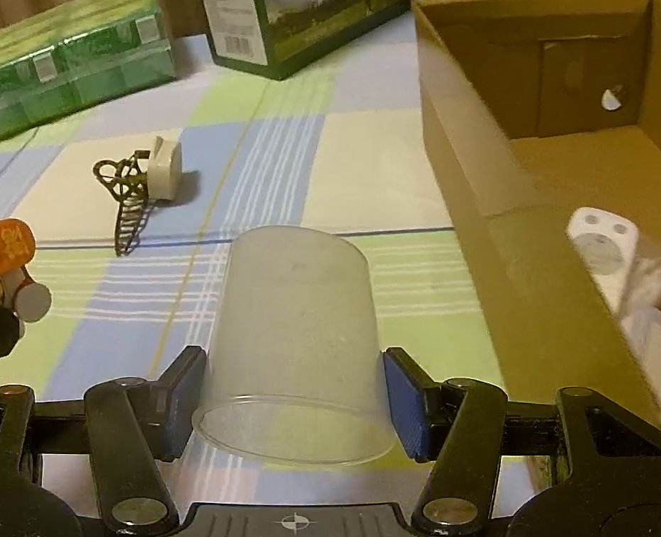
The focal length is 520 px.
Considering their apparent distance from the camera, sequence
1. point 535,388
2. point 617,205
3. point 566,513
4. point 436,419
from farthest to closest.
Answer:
1. point 617,205
2. point 535,388
3. point 436,419
4. point 566,513

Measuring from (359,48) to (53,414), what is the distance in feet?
1.979

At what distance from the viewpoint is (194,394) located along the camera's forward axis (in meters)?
0.119

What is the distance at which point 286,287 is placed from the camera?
0.466 ft

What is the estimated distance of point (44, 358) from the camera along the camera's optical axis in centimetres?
31.4

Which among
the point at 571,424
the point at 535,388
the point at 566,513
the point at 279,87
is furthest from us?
the point at 279,87

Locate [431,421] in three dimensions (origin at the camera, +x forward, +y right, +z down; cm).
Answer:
(9.9, 2.0, 3.0)

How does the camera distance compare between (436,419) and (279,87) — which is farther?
(279,87)

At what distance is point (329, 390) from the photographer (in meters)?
0.121

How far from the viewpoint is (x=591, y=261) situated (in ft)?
0.833

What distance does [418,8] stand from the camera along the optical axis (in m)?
0.328

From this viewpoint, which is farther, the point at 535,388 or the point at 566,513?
the point at 535,388

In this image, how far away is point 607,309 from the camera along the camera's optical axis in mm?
131

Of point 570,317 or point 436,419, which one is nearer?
point 436,419

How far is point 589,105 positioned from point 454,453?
420mm

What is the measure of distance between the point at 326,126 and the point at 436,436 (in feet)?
1.361

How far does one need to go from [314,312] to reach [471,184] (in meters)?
0.168

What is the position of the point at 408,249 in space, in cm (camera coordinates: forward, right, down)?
(35.3, 5.2, -1.3)

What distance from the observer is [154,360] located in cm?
30.7

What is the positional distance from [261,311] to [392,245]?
0.231 metres

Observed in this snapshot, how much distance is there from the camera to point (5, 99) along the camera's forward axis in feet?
1.736

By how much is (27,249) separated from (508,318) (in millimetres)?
210

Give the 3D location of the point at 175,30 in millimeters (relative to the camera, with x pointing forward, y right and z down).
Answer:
(1428, -460, -710)
